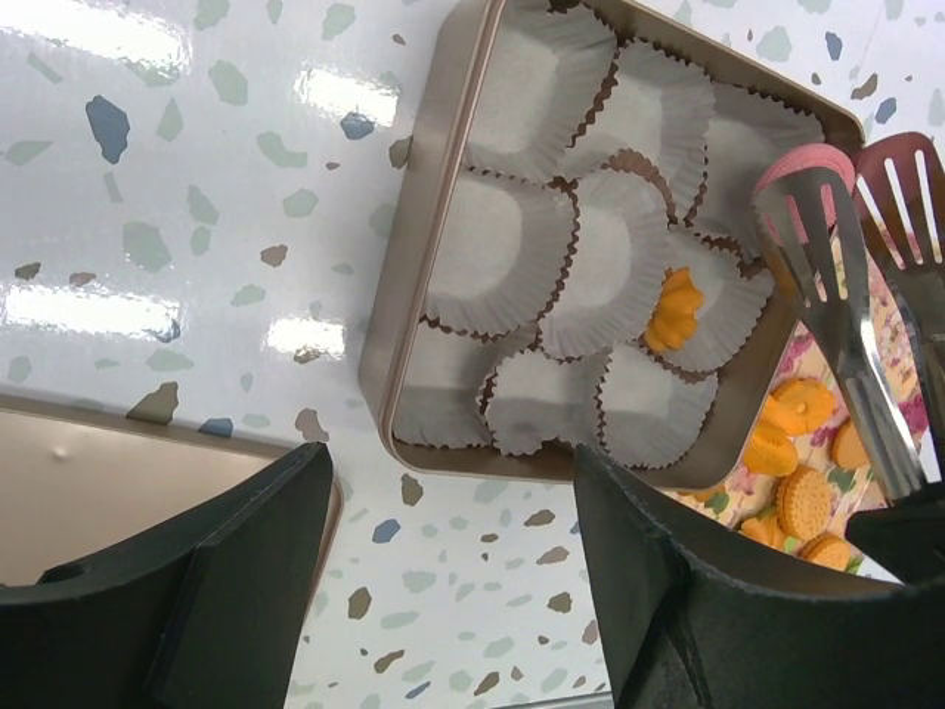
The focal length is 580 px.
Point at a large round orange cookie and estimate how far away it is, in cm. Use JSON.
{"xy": [805, 495], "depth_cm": 37.3}
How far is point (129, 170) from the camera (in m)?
0.209
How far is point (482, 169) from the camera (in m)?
0.252
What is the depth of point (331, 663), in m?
0.313
